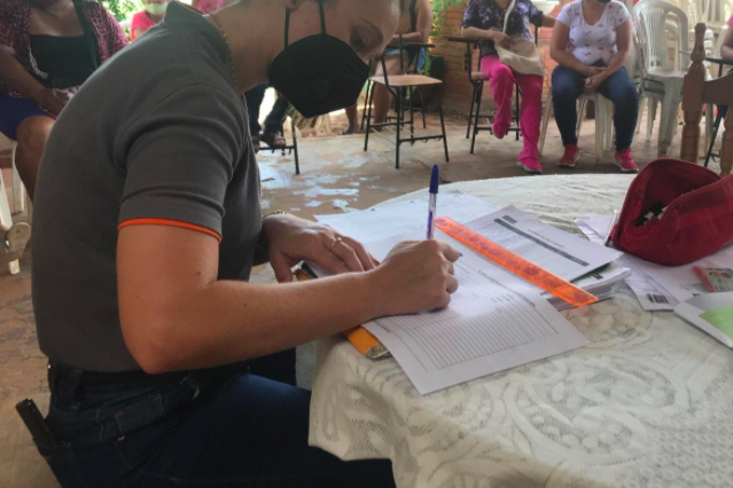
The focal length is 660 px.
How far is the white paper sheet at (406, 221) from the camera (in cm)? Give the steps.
Endpoints: (315, 216), (497, 207)
Actual size ≈ 34.1 cm
Size in pixels = √((497 − 315)² + (216 − 207)²) = 182 px
Depth = focal length × actual size ÷ size in pixels = 660 × 34.1 ÷ 182 = 123.7 cm
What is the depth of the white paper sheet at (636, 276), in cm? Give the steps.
Endpoints: (589, 217), (666, 311)
Actual size ≈ 17.8 cm
Size in pixels = √((666 − 589)² + (311 − 217)²) = 122 px
Depth = focal length × actual size ÷ size in pixels = 660 × 17.8 ÷ 122 = 96.3 cm
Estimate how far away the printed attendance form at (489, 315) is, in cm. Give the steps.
Endpoints: (408, 379), (535, 291)
Actual size ≈ 18.8 cm
Size in pixels = √((535 − 408)² + (379 − 291)²) = 155 px
Depth = focal length × actual size ÷ size in pixels = 660 × 18.8 ÷ 155 = 80.1 cm
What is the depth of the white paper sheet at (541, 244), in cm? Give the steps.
Endpoints: (478, 217), (600, 269)
Actual size ≈ 22.1 cm
Size in pixels = √((600 − 478)² + (269 − 217)²) = 133 px
Depth = focal length × actual size ÷ size in pixels = 660 × 22.1 ÷ 133 = 109.7 cm
